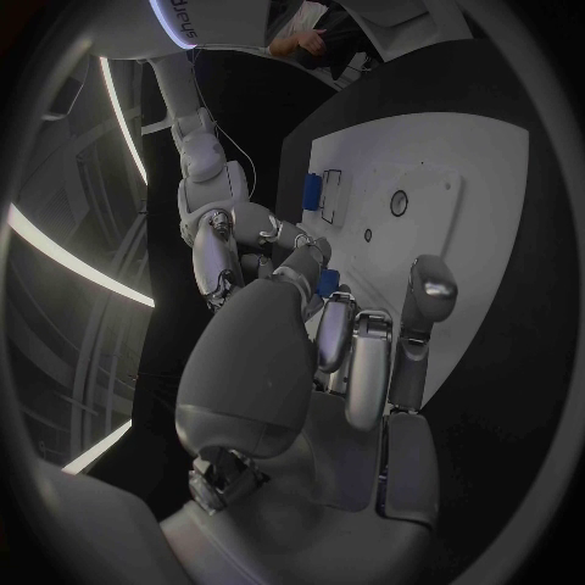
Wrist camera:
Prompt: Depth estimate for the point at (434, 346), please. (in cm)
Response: That's 11.1 centimeters.

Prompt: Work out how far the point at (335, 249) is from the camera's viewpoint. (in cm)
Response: 26.5 centimeters, roughly.

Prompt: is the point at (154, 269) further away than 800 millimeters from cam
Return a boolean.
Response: true

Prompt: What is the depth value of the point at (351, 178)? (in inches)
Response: Depth: 8.4 inches.

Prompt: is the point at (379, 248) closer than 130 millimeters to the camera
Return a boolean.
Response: false

